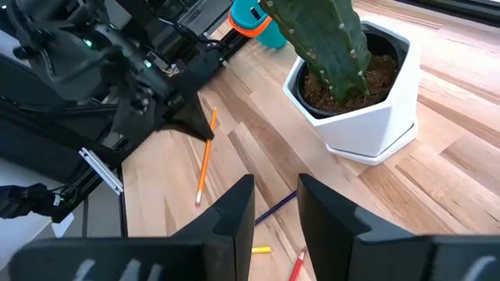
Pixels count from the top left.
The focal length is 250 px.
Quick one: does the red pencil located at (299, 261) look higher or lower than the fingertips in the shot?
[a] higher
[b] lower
[b]

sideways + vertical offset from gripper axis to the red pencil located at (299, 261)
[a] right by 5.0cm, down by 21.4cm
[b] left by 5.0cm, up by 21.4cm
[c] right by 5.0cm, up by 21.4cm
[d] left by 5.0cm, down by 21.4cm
[a]

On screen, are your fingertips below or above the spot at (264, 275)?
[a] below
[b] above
[b]

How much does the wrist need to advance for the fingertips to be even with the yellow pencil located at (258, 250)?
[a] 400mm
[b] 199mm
[b]

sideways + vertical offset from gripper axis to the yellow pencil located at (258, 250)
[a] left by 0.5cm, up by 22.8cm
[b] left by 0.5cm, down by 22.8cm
[b]

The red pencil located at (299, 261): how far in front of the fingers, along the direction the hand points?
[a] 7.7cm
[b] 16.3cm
[b]

